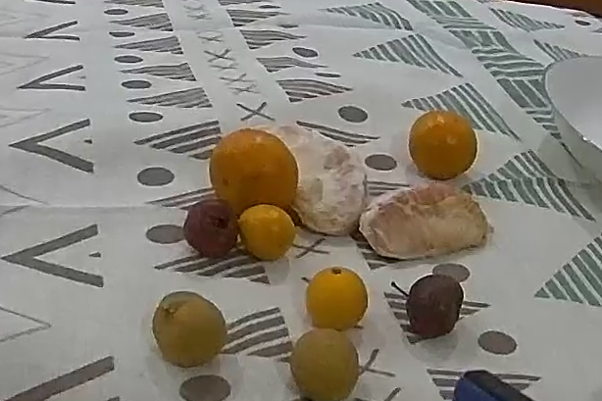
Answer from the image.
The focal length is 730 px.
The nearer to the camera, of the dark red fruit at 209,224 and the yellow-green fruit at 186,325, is the yellow-green fruit.
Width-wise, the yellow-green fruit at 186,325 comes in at 27 mm.
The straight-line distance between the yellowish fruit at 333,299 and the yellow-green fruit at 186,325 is 62 mm.
